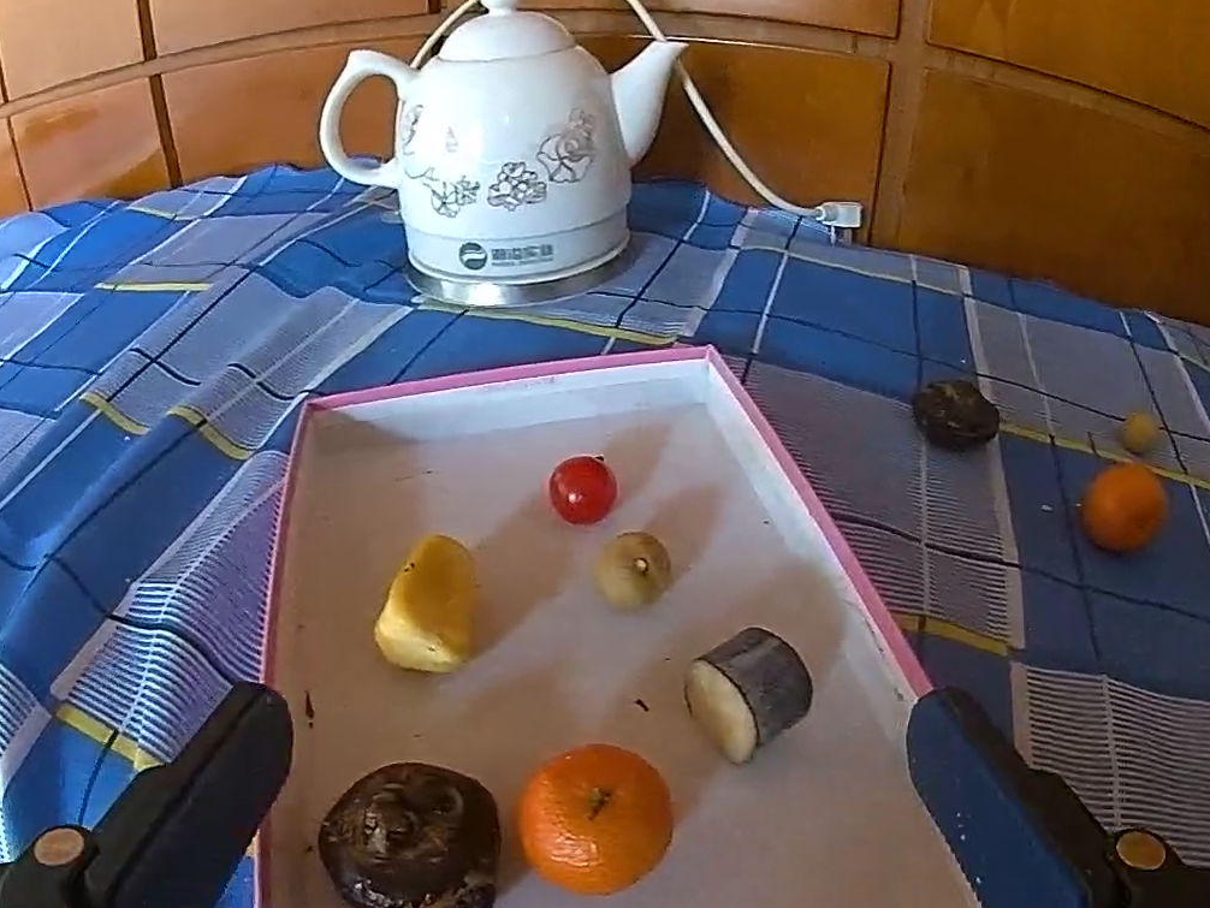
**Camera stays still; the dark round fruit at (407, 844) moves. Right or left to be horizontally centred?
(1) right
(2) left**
(1) right

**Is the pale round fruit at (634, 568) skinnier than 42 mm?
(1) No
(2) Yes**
(2) Yes

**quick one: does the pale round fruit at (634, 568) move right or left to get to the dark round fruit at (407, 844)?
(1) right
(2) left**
(2) left

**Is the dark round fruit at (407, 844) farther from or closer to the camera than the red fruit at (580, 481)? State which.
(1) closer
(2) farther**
(1) closer

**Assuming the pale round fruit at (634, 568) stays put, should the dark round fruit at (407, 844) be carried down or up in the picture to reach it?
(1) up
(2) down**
(1) up

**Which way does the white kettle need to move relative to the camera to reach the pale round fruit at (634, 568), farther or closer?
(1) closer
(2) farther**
(1) closer

